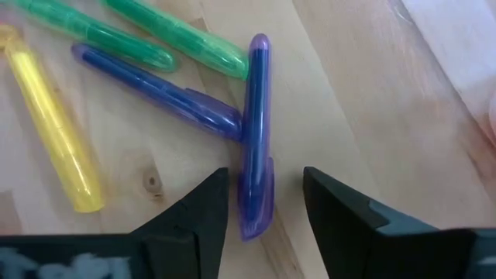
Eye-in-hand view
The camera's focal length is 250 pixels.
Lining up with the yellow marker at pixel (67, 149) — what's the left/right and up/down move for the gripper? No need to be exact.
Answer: left 9 cm, up 1 cm
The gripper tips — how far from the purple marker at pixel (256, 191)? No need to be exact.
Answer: 1 cm
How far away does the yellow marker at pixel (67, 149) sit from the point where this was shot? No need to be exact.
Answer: 11 cm
